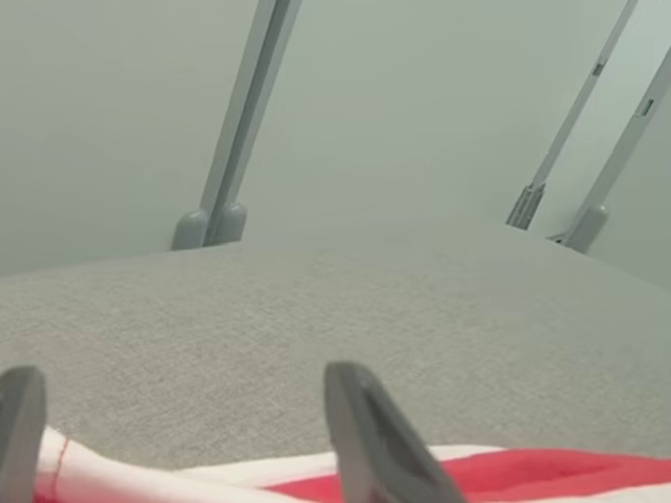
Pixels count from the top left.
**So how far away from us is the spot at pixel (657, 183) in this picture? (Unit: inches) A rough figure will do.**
The camera's distance to the spot at pixel (657, 183) comes out to 55 in.

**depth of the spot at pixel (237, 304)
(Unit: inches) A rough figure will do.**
The depth at the spot at pixel (237, 304) is 13 in.

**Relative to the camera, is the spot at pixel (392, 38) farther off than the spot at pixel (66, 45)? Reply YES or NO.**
YES

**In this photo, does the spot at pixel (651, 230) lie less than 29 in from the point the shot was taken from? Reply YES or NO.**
NO

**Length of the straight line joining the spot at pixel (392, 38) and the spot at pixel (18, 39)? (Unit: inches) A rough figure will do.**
The spot at pixel (392, 38) and the spot at pixel (18, 39) sit about 19 in from each other.

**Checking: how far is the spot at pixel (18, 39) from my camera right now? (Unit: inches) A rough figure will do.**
The distance between the lens and the spot at pixel (18, 39) is 21 in.

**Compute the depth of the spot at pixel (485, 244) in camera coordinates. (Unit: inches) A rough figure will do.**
The camera is separated from the spot at pixel (485, 244) by 23 in.

